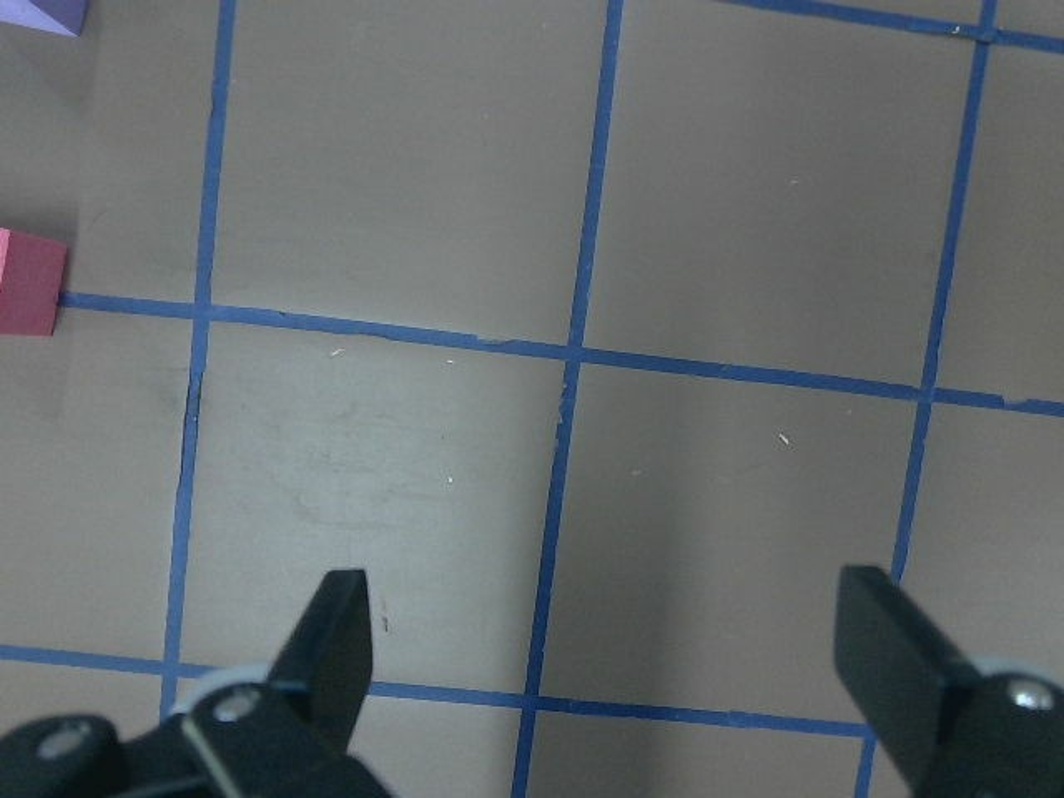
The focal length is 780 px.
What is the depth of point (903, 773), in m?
0.117
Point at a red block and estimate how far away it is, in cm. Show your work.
Pixel: (30, 283)
Edges: (34, 235), (34, 334)
Apparent size = 334 - 235 = 99 px
Actual size ≈ 6.1 cm
Distance = focal length * actual size / apparent size = 780 * 6.1 / 99 = 48.1 cm
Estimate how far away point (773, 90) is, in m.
0.500
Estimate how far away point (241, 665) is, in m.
0.517
